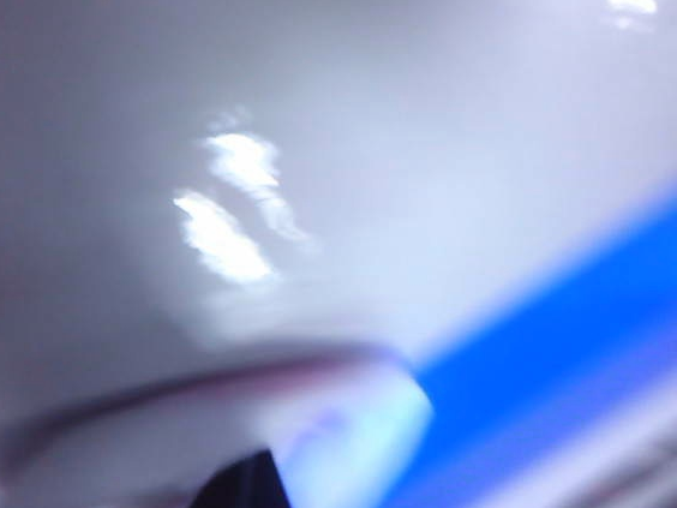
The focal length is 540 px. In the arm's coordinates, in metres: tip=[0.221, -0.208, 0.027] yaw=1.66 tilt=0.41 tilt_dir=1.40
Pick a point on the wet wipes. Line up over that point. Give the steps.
Wet wipes: pixel (270, 431)
Spot straight below the gripper: (242, 426)
Offset right in the image ≈ 0.006 m
Offset up in the image ≈ -0.005 m
Image right, in the arm's axes = (cos(yaw), sin(yaw)) = (cos(1.66), sin(1.66)) = (-0.089, 0.996)
Image up, in the arm's axes = (-sin(yaw), cos(yaw)) = (-0.996, -0.089)
Move = offset right · image right + offset up · image up = 0.006 · (-0.089, 0.996) + (-0.005) · (-0.996, -0.089) = (0.004, 0.006) m
Goal = tip + move = (0.221, -0.208) + (0.004, 0.006) = (0.225, -0.202) m
Distance to move = √(0.004² + 0.006²) = 0.007 m
Lined up before moving (within 0.02 m)? 0.007 < 0.02, so yes
